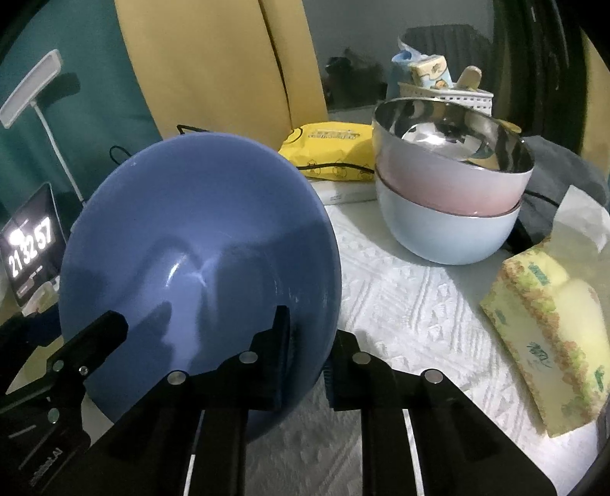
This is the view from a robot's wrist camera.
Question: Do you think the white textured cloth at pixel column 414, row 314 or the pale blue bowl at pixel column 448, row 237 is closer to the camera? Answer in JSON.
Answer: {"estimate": "pale blue bowl"}

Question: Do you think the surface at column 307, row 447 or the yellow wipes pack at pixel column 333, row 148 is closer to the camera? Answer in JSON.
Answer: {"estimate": "surface at column 307, row 447"}

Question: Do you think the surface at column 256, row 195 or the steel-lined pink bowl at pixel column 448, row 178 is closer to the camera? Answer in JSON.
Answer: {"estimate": "steel-lined pink bowl at pixel column 448, row 178"}

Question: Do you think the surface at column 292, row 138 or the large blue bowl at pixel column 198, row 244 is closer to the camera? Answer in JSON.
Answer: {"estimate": "large blue bowl at pixel column 198, row 244"}

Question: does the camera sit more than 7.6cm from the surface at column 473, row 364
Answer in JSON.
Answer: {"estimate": true}

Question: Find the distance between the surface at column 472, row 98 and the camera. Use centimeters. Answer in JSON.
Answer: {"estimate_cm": 17.3}

